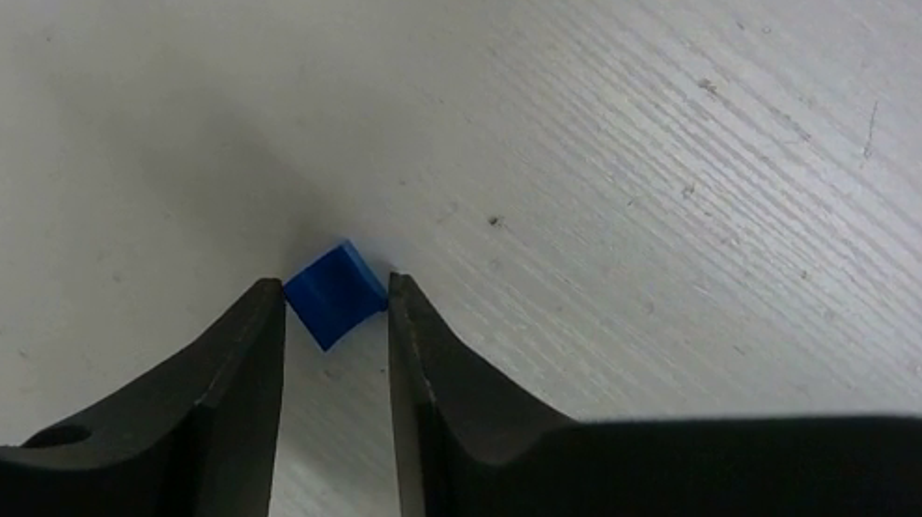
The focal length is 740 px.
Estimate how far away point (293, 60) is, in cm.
15.2
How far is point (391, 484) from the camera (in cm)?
15.6
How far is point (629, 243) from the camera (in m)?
0.147
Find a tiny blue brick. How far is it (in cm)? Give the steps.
Pixel: (335, 293)
Opposite edges: (300, 319), (370, 270)
Apparent span = sqrt((370 - 300)^2 + (319 - 270)^2) = 85 px
Real span ≈ 1.8 cm
Distance = focal length * real span / apparent span = 740 * 1.8 / 85 = 15.7 cm
